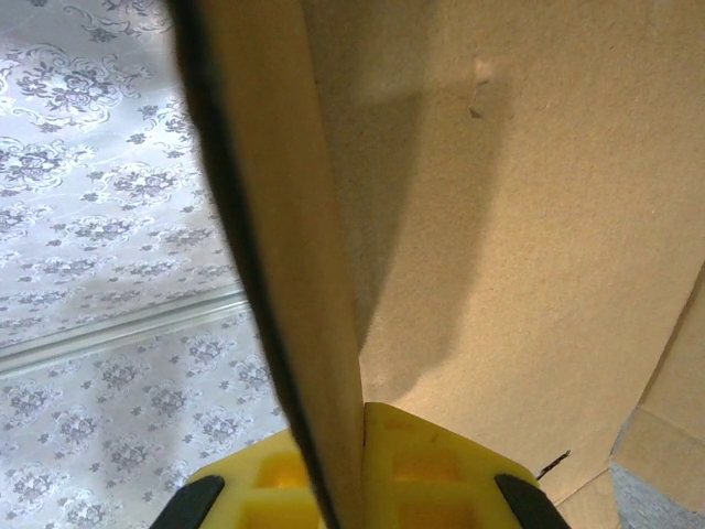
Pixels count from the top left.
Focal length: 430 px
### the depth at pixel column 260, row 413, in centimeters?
Roughly 62 centimeters.

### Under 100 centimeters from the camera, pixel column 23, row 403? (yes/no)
Yes.

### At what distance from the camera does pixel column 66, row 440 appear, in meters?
Roughly 0.60 meters.

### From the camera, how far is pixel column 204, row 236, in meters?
Roughly 0.49 meters.

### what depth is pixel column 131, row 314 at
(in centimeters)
Roughly 63 centimeters.

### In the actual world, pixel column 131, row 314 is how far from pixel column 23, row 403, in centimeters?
Roughly 20 centimeters.

